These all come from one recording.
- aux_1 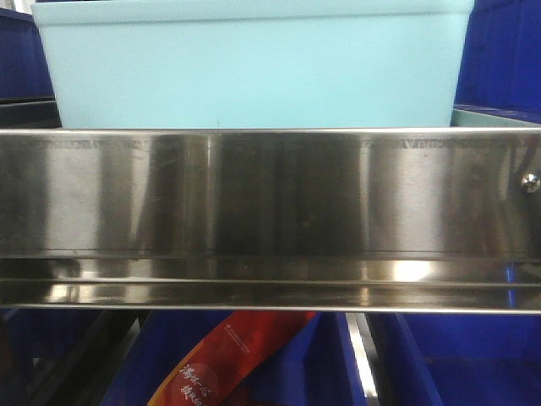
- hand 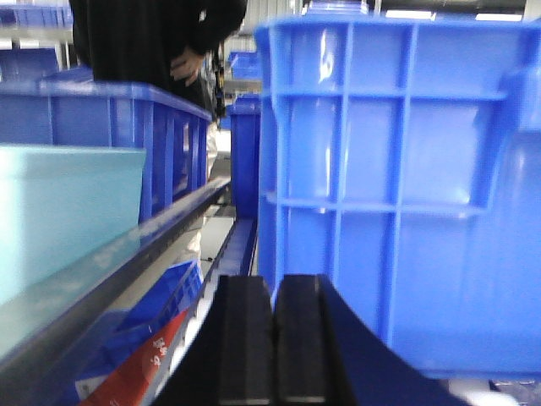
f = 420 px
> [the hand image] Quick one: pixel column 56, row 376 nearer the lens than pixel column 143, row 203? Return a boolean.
True
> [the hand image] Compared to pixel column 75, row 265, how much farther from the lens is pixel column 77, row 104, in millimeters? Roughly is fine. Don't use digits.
One hundred twenty-seven millimetres
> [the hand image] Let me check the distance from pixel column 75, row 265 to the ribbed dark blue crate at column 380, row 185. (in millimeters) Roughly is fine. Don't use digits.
Two hundred fifty millimetres
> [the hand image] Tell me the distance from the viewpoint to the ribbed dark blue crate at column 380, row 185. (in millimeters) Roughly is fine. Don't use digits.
Two hundred five millimetres
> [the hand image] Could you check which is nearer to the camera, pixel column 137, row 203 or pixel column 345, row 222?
Pixel column 345, row 222
